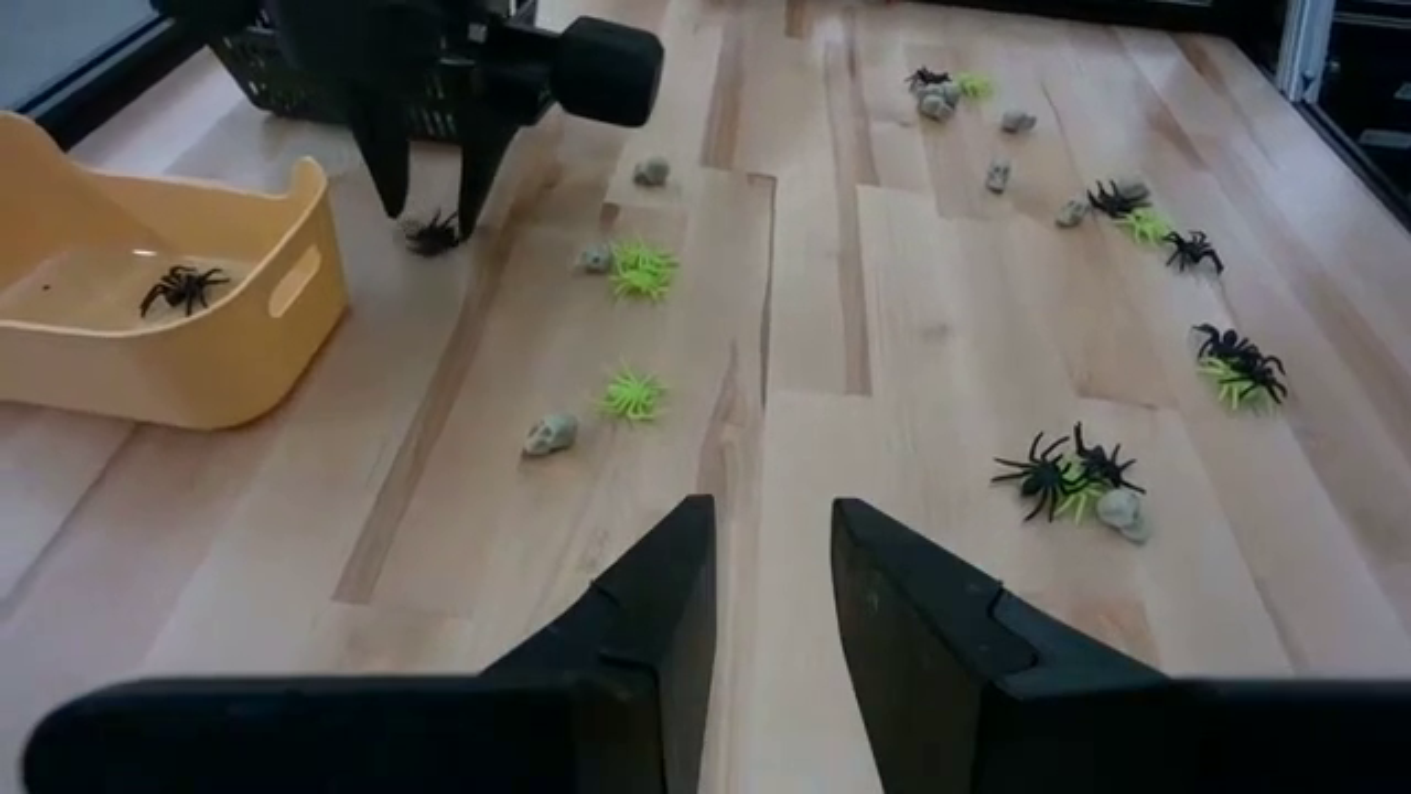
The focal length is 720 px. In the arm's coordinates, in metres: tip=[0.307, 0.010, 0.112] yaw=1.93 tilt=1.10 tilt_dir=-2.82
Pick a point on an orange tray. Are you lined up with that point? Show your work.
Orange tray: pixel (133, 312)
Where the gripper would land if lowered straight down: (717, 766)
Gap right in the image ~ -0.236 m
Gap up in the image ~ 0.158 m
Image right, in the arm's axes = (cos(yaw), sin(yaw)) = (cos(1.93), sin(1.93)) = (-0.352, 0.936)
Image up, in the arm's axes = (-sin(yaw), cos(yaw)) = (-0.936, -0.352)
Move = gap right * image right + gap up * image up = -0.236 * (-0.352, 0.936) + 0.158 * (-0.936, -0.352) = (-0.065, -0.277) m
Target = tip + move = (0.307, 0.010) + (-0.065, -0.277) = (0.242, -0.267) m
Length of the move = sqrt((-0.065)**2 + (-0.277)**2) = 0.285 m
Lined up (within 0.02 m)? 0.285 >= 0.02, so no
